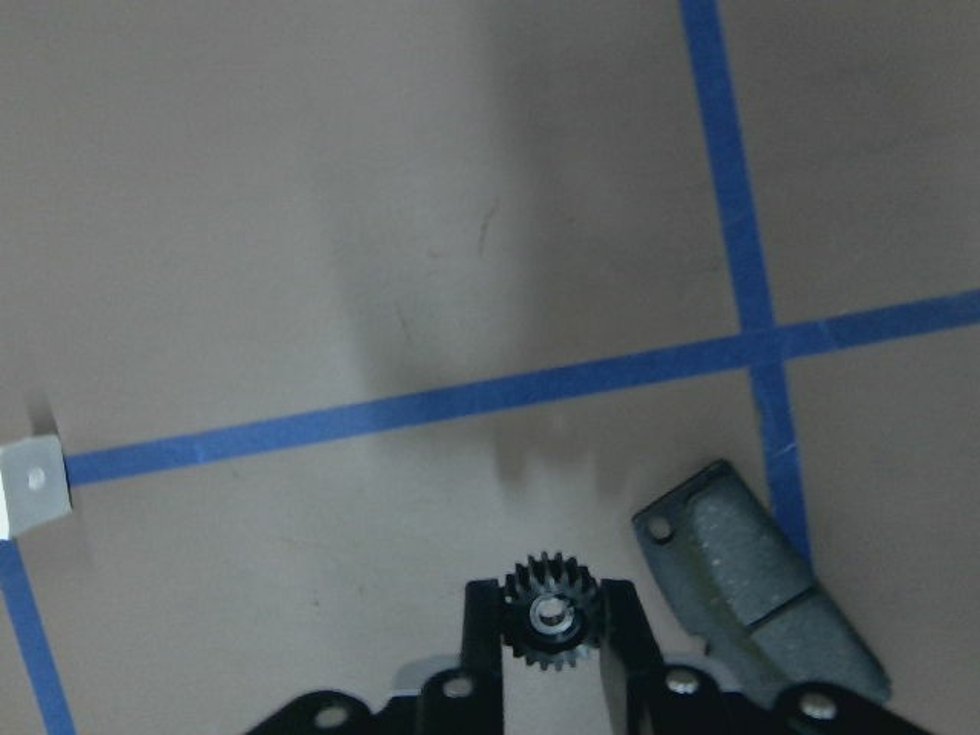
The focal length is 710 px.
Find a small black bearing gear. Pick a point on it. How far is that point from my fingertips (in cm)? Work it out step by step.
Where the fingertips would meet: at (549, 625), depth ~ 16.0 cm
Small black bearing gear: at (553, 608), depth ~ 14.6 cm
Forward = object depth - fingertip depth = 14.6 - 16.0 = -1.4 cm
Right of the fingertips ~ 0.0 cm
Down from the fingertips ~ -0.8 cm
Total distance = sqrt(forward**2 + right**2 + down**2) = sqrt((-1.4)**2 + 0.0**2 + (-0.8)**2) = 1.6 cm
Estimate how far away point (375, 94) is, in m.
0.20
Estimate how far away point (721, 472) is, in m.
0.21
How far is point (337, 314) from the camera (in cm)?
20.9
